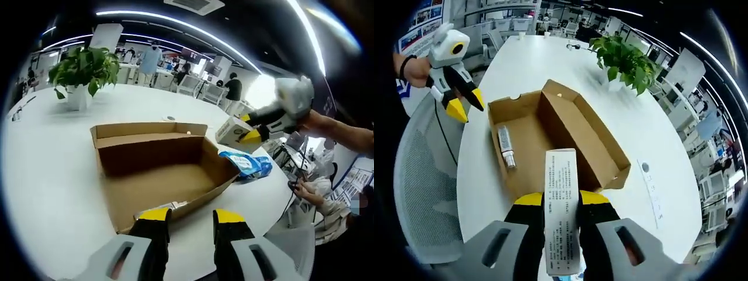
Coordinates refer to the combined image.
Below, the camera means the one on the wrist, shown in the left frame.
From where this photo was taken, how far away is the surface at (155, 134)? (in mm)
407 mm
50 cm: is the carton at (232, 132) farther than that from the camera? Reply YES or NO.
NO
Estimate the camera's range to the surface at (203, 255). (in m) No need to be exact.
0.18 m
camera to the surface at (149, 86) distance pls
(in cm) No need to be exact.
256 cm
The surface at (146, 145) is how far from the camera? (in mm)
252 mm
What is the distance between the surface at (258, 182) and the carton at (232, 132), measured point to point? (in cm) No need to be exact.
34 cm
